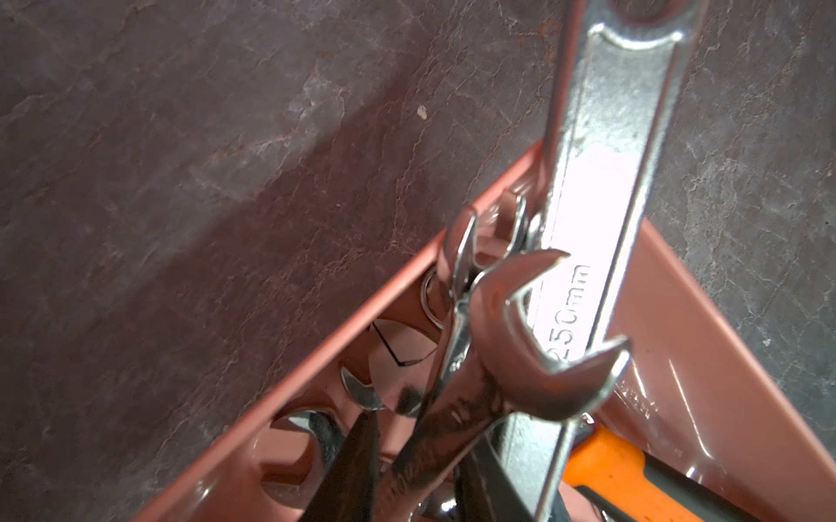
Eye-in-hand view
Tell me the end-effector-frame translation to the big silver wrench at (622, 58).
right 43 mm, up 95 mm and forward 10 mm
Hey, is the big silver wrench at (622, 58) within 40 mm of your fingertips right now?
no
